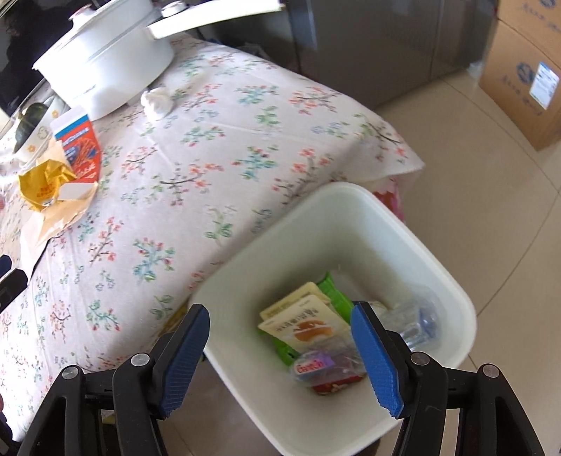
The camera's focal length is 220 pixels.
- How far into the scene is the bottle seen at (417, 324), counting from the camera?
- 0.222 m
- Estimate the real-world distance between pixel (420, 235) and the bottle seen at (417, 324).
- 0.251 m
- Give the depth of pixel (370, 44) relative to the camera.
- 0.373 m
